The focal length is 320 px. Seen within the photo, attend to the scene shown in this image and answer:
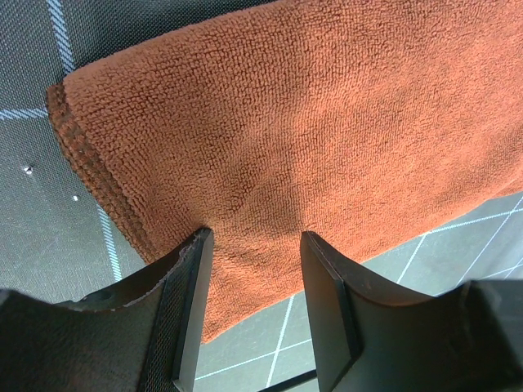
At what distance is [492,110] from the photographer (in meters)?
0.161

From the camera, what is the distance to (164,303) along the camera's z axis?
80 millimetres

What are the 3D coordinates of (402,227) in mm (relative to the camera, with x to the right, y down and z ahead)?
(85, 18, 194)

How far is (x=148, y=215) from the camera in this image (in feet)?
0.382

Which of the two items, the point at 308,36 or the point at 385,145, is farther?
the point at 385,145

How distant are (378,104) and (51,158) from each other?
124 mm

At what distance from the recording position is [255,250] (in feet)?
0.500

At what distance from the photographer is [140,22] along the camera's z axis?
95 mm

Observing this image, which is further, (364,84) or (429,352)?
(364,84)

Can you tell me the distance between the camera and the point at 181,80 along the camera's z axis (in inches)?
3.84

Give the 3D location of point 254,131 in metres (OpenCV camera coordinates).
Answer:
(-0.003, -0.024, 0.114)

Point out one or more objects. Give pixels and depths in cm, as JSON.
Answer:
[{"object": "towel", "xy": [311, 121], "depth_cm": 12.2}]

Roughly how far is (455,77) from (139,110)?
5.19 inches

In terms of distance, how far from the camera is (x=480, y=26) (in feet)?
0.417

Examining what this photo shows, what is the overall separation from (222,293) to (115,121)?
100 millimetres

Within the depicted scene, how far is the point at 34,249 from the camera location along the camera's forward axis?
0.126 meters

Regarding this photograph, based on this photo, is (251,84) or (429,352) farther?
(251,84)

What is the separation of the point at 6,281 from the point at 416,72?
7.38 inches
